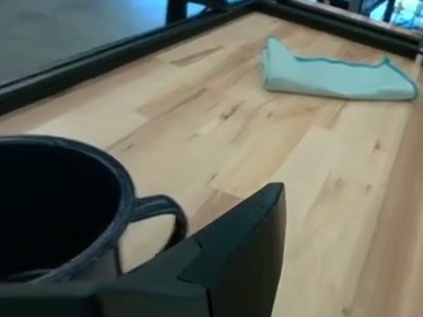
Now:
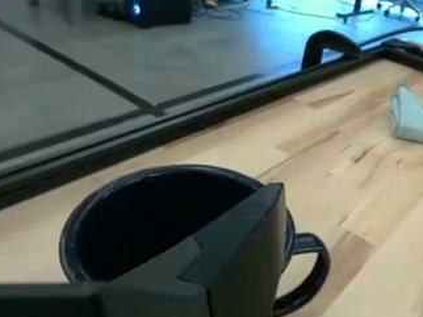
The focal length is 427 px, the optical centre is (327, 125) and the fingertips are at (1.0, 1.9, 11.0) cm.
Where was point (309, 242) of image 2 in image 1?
[161, 204]
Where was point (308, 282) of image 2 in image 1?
[169, 243]
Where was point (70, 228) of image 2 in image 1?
out of view
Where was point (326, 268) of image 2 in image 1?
[184, 229]
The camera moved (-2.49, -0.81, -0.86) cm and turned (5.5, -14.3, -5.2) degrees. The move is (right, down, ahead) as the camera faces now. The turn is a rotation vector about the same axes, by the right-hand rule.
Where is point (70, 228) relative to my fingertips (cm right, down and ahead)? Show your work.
Same point in image 1: out of view, so can't triangulate
Depth by eye ≈ 18.6 cm
Right of the camera = (x - centre x) * depth / focal length = (70 - 327) * 18.6 / 427 = -11.2 cm
Down from the camera = (y - centre y) * depth / focal length = (228 - 125) * 18.6 / 427 = 4.5 cm
Offset = (right, down, depth) - fingertips = (-11.2, 4.5, 18.6) - (1.0, 1.9, 11.0) = (-12.2, 2.6, 7.6) cm
Between the fingers? no
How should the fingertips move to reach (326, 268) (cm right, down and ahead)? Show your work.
Same point in image 1: (184, 229)
Lens distortion: small
With the camera's turn undone = (184, 229) rotated by (-5.5, 14.3, 5.2) degrees = (283, 258)
Disparity in x = 283 - 326 = -43 px
Pixels from centre = 283 - 327 = -44 px
Depth = (focal length * move right - pixels from centre * move ahead) / disparity = (427 * (-2.49) - (-44) * (-0.86)) / (-43) = (-1063.23 - 37.84) / (-43) = -1101.07 / (-43) = 25.6 cm
Right of the camera = (x - centre x) * depth / focal length = (326 - 327) * 25.6 / 427 = -0.1 cm
Down from the camera = (y - centre y) * depth / focal length = (268 - 125) * 25.6 / 427 = 8.6 cm
Offset = (right, down, depth) - fingertips = (-0.1, 8.6, 25.6) - (1.0, 1.9, 11.0) = (-1.1, 6.7, 14.6) cm
Between the fingers? no
